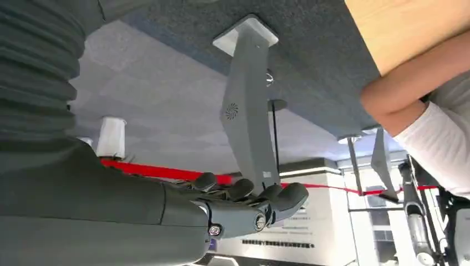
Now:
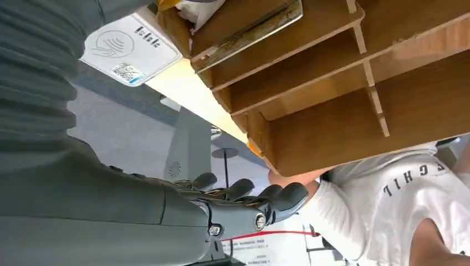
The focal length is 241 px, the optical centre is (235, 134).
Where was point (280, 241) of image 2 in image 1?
[322, 198]
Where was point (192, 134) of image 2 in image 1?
[249, 75]
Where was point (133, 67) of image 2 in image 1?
out of view
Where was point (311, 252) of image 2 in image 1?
[352, 212]
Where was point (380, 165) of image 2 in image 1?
out of view
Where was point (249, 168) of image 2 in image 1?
[296, 123]
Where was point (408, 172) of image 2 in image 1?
out of view
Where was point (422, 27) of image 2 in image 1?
out of view
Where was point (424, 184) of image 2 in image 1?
out of view
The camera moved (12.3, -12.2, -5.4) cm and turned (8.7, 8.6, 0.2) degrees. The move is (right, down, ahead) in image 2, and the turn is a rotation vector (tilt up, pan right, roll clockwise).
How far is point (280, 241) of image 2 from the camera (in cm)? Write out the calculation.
In image 1: (322, 198)
Lens distortion: small
Without the rotation = (322, 198) rotated by (-8.7, -8.6, -0.2) degrees = (287, 235)
Parallax in x = 287 - 280 = 7 px, too small to triangulate
Estimated depth ≈ 495.0 cm
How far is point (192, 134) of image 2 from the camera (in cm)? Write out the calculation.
In image 1: (249, 75)
Lens distortion: small
Without the rotation = (249, 75) rotated by (-8.7, -8.6, -0.2) degrees = (213, 113)
Parallax in x = 213 - 192 = 21 px
Pixels from centre = 213 - 235 = -22 px
Depth = (focal length · move right - pixels from centre · move ahead) / parallax = (241 · 12.3 - (-22) · (-5.4)) / 21 = (2964.3 - 118.8) / 21 = 2845.5 / 21 = 135.5 cm
